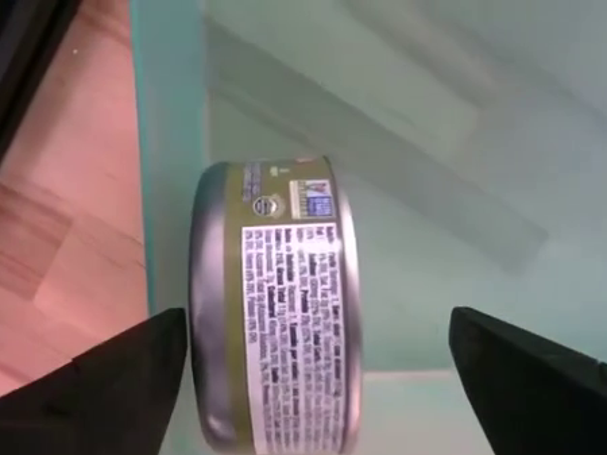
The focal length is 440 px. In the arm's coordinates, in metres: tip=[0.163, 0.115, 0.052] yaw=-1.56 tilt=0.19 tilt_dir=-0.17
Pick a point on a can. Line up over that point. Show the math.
Can: at (277, 309)
Going straight down, the gripper lands at: (322, 323)
Offset right in the picture ≈ -0.012 m
Offset up in the picture ≈ 0.009 m
Picture right, in the arm's axes = (cos(yaw), sin(yaw)) = (cos(-1.56), sin(-1.56)) = (0.011, -1.000)
Picture up, in the arm's axes = (-sin(yaw), cos(yaw)) = (1.000, 0.011)
Move = offset right × picture right + offset up × picture up = -0.012 × (0.011, -1.000) + 0.009 × (1.000, 0.011) = (0.009, 0.012) m
Goal = tip + move = (0.163, 0.115) + (0.009, 0.012) = (0.172, 0.127) m
Distance to move = √(0.009² + 0.012²) = 0.015 m
Lined up already (within 0.02 m)? 0.015 < 0.02, so yes
